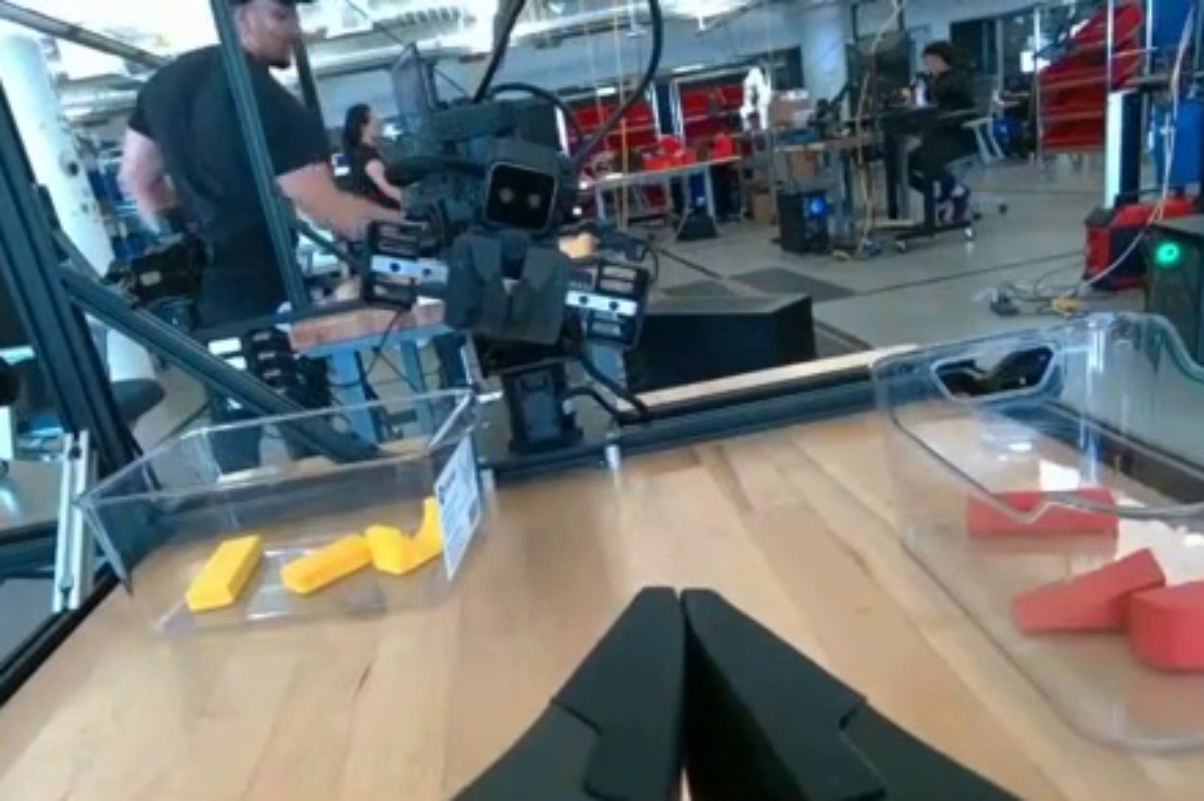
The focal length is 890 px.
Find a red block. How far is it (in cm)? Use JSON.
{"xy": [1076, 604], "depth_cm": 42.0}
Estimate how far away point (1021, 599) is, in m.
0.45
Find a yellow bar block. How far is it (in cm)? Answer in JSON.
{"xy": [338, 560], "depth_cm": 61.7}
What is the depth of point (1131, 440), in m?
0.57
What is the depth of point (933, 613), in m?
0.45
